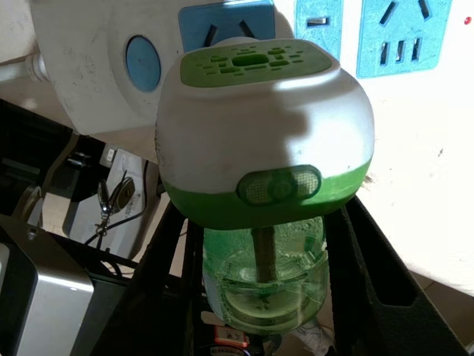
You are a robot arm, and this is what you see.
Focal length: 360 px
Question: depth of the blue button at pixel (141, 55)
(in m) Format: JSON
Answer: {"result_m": 0.162}

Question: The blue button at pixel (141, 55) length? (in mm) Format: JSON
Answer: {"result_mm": 24}

